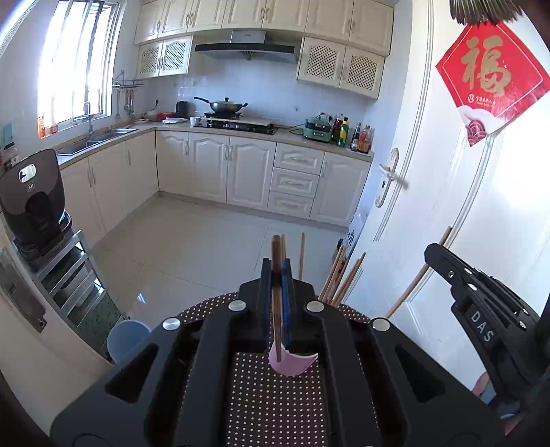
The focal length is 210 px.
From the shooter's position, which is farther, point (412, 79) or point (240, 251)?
point (240, 251)

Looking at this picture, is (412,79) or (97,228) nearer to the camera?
(412,79)

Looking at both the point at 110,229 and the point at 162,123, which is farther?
the point at 162,123

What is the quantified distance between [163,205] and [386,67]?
7.930 ft

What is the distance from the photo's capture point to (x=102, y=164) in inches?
44.18

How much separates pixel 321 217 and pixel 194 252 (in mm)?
1143

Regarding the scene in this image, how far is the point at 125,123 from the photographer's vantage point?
170.9 centimetres

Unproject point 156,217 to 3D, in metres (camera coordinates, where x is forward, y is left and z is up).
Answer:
(1.704, 1.081, -0.043)

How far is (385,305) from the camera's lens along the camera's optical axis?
2.026ft

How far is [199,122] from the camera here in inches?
70.51

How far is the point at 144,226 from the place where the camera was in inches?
61.87

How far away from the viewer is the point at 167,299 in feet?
3.474

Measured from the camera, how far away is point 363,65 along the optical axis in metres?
1.408

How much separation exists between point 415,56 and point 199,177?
1868 millimetres

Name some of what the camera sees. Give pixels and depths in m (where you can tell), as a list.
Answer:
- dotted tablecloth (275, 406)
- tiled floor (193, 248): 1.480 m
- dark chopstick (276, 299)

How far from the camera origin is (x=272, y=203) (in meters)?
1.915

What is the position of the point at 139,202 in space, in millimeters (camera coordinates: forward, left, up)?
(1702, 1288, 100)

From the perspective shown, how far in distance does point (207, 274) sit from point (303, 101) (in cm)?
176.7
